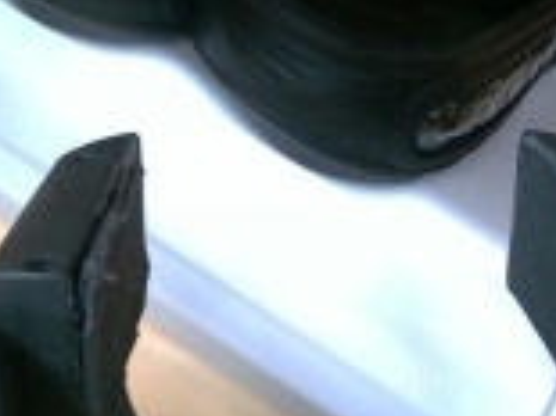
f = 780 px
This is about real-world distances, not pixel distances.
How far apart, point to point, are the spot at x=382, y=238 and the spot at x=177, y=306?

About 4.6 cm.

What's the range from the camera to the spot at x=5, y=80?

About 18.8 cm from the camera.

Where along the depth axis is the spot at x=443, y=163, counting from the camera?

The camera is 18.0 cm from the spot at x=443, y=163.

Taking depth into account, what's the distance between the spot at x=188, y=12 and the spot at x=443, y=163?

Best guess: 7.2 cm.

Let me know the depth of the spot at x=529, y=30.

Estimated at 17.2 cm.

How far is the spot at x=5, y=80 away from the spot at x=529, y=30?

That's roughly 12.4 cm.

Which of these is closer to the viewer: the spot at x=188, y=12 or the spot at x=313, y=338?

That's the spot at x=313, y=338.

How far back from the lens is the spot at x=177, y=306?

About 15.6 cm from the camera.

